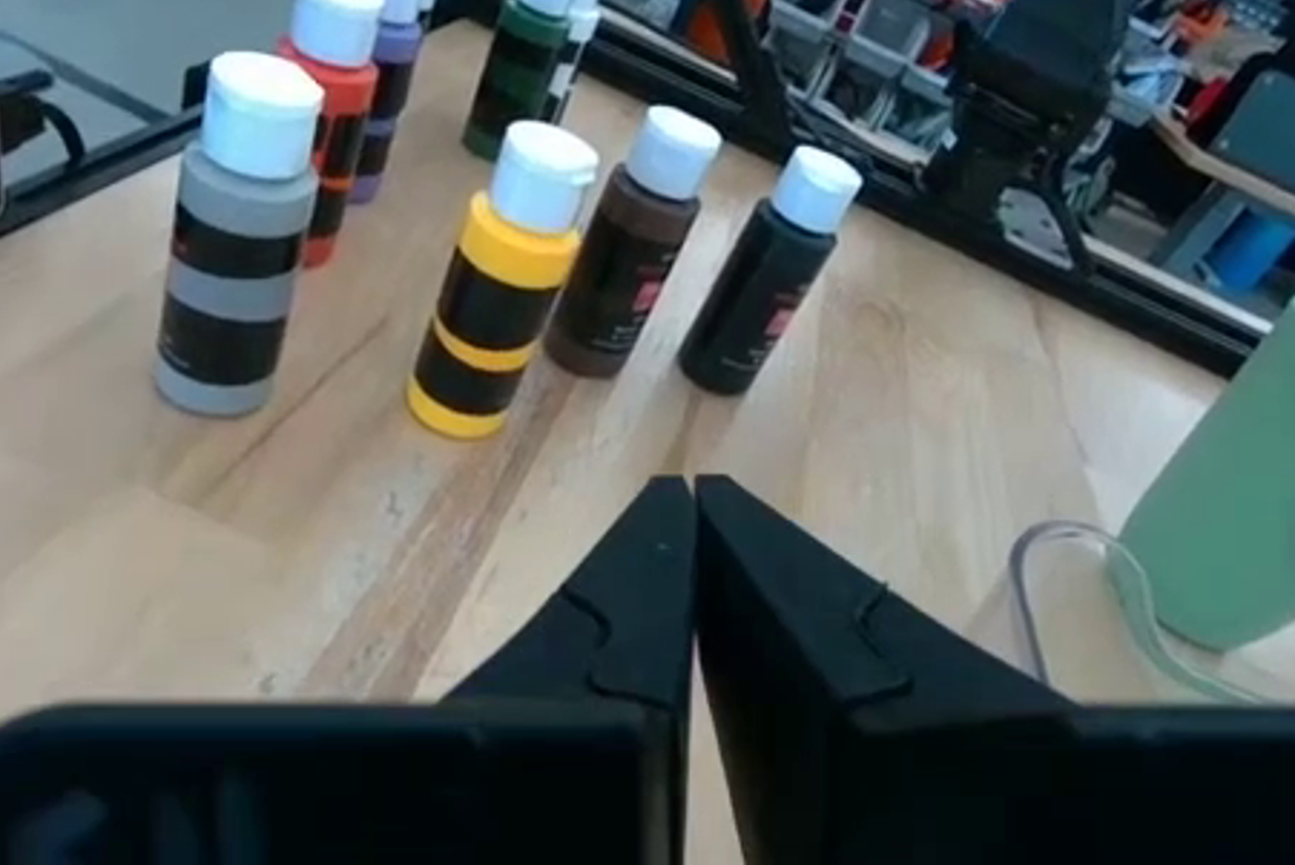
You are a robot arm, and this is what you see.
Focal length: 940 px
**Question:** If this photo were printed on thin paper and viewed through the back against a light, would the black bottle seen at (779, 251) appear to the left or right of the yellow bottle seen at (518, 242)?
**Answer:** Left.

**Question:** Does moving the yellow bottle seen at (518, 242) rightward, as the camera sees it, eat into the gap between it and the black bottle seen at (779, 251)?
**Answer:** Yes.

